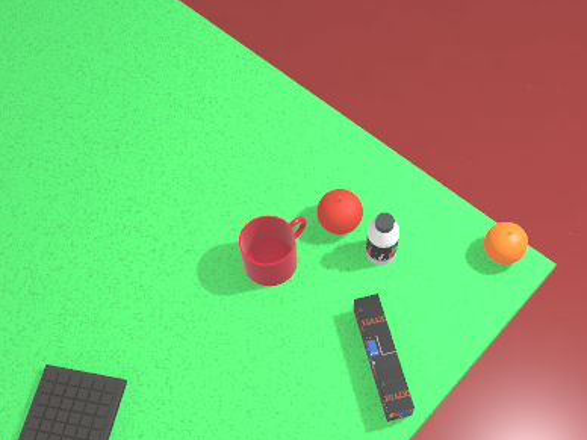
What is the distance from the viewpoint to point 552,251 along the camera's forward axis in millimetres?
2084

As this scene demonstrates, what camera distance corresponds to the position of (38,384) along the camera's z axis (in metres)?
1.190

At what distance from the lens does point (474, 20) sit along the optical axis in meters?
2.508

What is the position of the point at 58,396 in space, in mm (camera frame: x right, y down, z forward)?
(-357, 269, 1174)

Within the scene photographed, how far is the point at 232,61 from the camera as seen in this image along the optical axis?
59.58 inches

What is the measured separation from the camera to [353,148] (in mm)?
1401

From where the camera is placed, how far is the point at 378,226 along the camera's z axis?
3.939 ft

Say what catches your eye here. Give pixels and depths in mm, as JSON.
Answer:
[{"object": "box", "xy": [383, 357], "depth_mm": 1157}, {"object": "mug", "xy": [270, 247], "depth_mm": 1303}, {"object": "bottle", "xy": [382, 239], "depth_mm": 1216}]

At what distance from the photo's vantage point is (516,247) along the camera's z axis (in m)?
1.223

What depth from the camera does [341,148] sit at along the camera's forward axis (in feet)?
4.599
